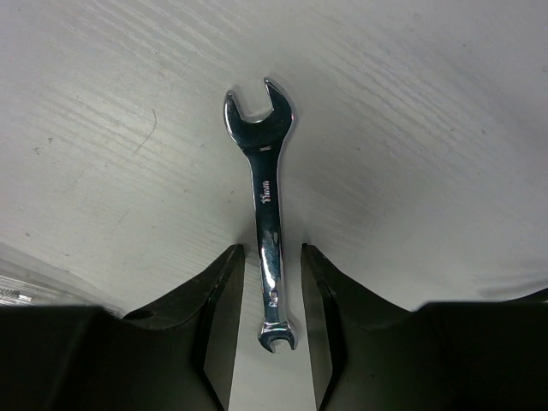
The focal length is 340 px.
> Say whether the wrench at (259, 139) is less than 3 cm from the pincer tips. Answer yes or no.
No.
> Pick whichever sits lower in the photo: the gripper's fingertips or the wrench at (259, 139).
The gripper's fingertips.
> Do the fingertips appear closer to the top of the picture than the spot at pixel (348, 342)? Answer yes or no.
Yes.
